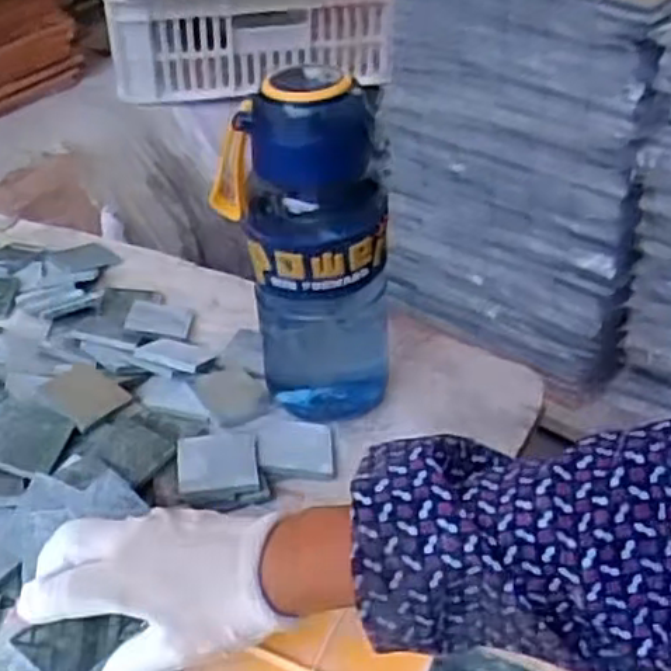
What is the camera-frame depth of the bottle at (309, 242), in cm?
59.1
